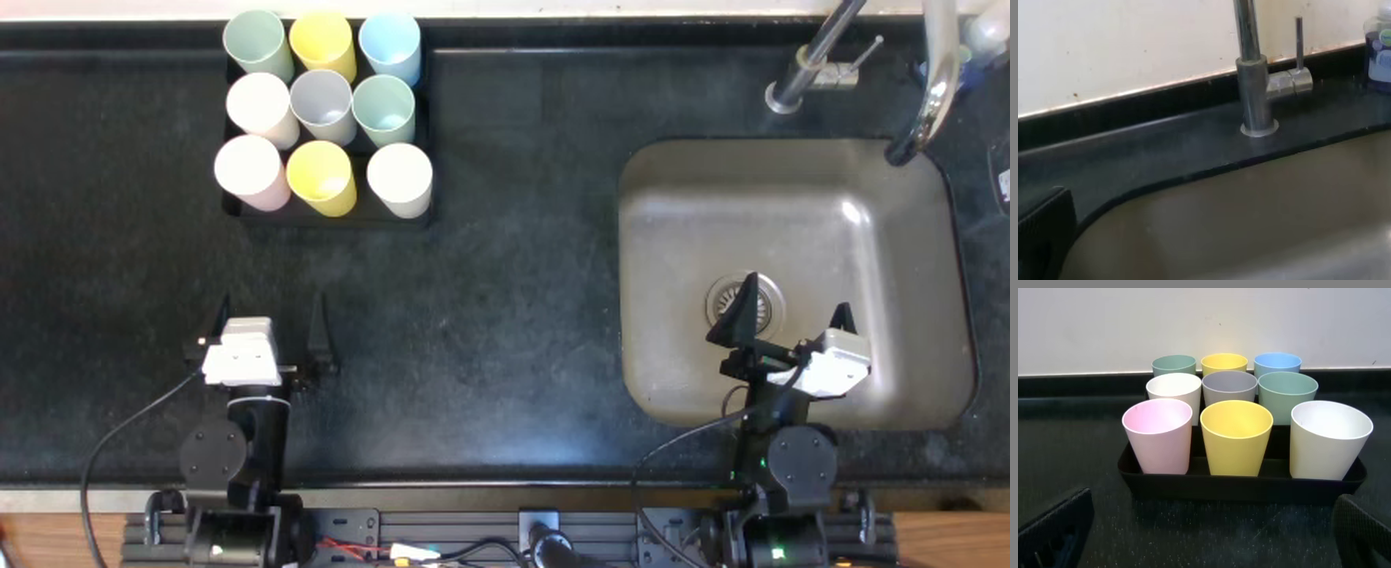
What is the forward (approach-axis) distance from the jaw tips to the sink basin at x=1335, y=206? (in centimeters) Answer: roughly 25.4 cm
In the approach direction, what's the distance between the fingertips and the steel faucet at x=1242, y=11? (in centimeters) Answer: roughly 32.2 cm
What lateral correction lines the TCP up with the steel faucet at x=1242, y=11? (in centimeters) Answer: left: 1.0 cm
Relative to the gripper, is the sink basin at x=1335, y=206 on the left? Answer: no
